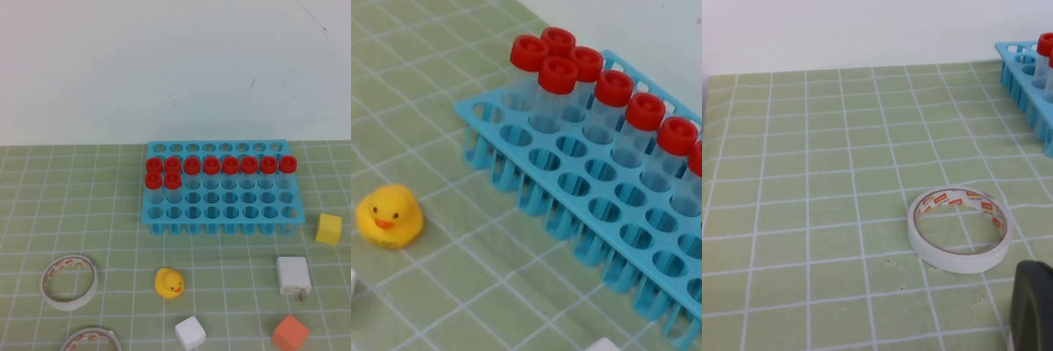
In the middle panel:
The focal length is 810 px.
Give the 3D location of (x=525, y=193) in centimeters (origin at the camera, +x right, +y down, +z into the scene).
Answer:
(-0.1, 1.5, 67.3)

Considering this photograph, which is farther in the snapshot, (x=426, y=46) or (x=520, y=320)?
(x=426, y=46)

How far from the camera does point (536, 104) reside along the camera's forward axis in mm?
682

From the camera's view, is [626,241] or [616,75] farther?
[616,75]

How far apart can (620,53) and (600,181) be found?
267 mm

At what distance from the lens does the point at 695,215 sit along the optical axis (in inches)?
24.43

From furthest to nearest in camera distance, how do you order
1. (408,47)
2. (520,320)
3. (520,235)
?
(408,47) → (520,235) → (520,320)

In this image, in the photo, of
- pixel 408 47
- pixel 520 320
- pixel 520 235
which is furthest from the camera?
pixel 408 47

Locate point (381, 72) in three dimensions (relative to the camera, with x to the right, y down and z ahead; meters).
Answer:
(-0.133, -0.095, 0.770)

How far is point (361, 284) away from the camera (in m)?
0.569

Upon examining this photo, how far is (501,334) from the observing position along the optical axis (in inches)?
22.14

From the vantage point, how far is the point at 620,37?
2.796 ft

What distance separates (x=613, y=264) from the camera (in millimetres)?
614

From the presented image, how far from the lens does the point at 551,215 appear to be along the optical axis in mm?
658

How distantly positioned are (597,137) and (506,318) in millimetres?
184

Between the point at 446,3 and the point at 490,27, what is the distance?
0.058 m

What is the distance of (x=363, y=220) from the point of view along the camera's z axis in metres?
0.597

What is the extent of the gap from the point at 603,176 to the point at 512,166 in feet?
0.245

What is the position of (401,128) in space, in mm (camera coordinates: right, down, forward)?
(-107, -40, 714)

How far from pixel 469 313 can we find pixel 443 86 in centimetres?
27.8

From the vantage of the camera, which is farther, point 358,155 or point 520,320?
point 358,155

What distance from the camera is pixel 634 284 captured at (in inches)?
24.24

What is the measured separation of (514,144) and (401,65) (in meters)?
0.179
